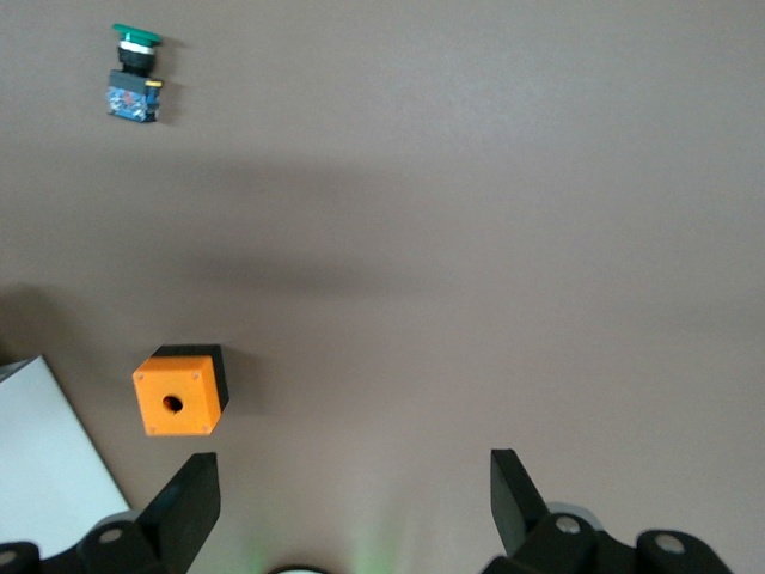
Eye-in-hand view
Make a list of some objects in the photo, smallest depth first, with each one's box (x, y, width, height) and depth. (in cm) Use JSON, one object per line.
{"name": "orange black box", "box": [133, 344, 95, 92], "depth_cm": 48.1}
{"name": "white box", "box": [0, 356, 128, 201], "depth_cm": 50.3}

